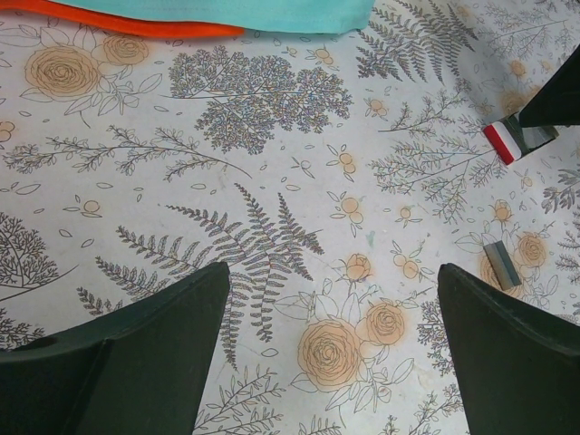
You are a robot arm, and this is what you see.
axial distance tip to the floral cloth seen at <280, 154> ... 4.9 in
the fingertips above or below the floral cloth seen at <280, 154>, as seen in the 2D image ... Below
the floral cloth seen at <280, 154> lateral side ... Left
